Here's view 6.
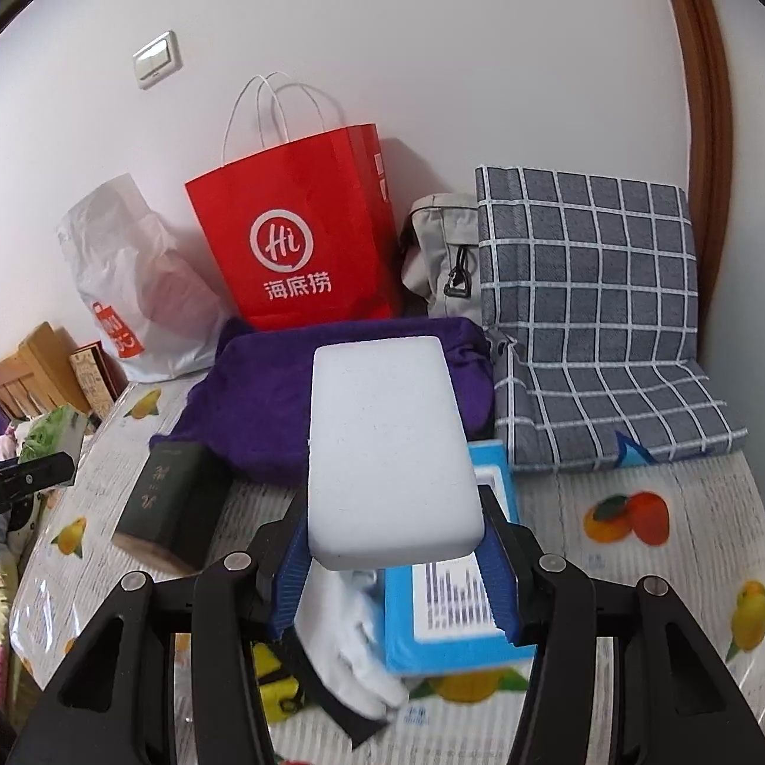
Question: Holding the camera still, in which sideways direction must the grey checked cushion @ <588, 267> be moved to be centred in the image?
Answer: left

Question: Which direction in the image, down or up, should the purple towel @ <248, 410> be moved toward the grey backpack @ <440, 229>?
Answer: up

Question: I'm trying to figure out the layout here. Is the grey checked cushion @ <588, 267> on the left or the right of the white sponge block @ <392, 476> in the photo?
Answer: right

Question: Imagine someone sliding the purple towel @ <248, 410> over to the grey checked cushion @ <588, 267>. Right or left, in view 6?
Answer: right

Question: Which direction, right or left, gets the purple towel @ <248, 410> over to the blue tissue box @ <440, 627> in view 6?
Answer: right

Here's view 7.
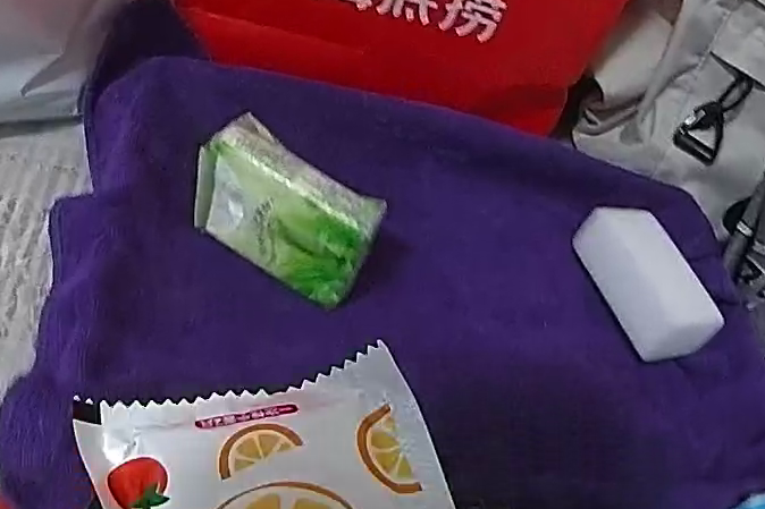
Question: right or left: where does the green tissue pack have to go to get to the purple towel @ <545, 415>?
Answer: right

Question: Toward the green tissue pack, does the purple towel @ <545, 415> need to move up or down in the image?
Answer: up

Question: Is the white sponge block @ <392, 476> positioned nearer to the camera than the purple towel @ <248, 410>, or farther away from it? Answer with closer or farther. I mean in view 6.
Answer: closer

